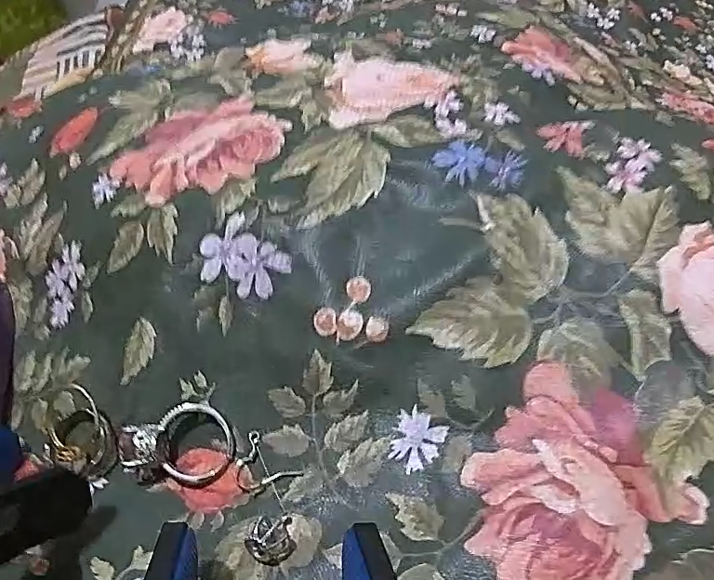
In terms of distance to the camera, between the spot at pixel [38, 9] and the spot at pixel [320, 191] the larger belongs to the spot at pixel [38, 9].
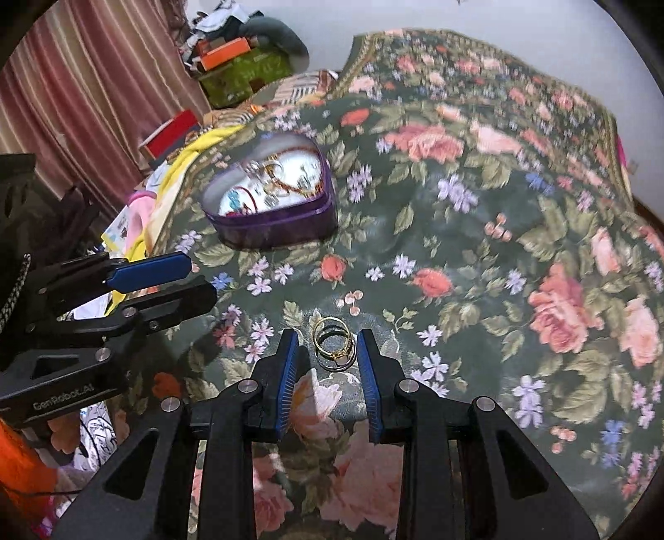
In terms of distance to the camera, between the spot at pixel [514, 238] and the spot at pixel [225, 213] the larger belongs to the spot at pixel [225, 213].
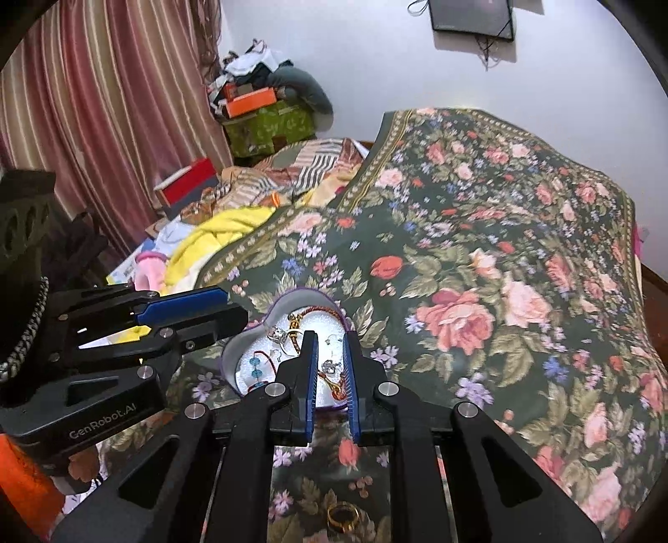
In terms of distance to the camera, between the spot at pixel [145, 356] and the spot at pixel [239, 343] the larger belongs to the spot at pixel [239, 343].
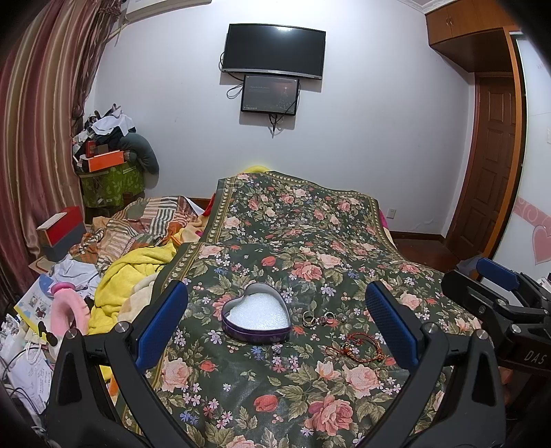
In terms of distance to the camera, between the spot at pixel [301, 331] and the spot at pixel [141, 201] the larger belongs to the spot at pixel [141, 201].
